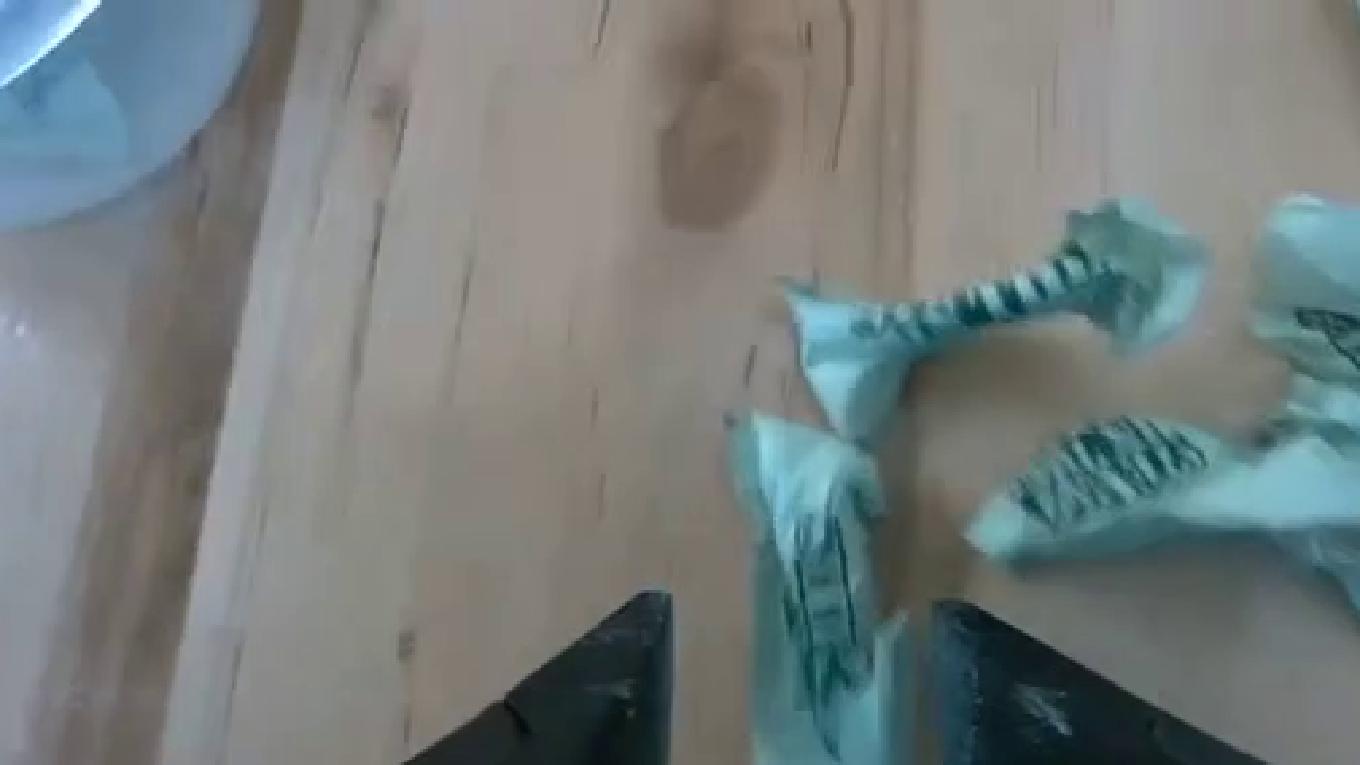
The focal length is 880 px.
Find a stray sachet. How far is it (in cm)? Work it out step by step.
Position in the image: (1124, 270)
Edge pixels: (803, 368), (1205, 266)
Size in pixels = √((1205 − 803)² + (368 − 266)²) = 415 px
True size ≈ 5.3 cm
Depth = focal length × true size / size in pixels = 880 × 5.3 / 415 = 11.2 cm
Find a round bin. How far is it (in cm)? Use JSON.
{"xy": [95, 117], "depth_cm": 12.1}
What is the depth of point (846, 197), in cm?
13.0
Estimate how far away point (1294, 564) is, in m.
0.124
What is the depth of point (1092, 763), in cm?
6.9
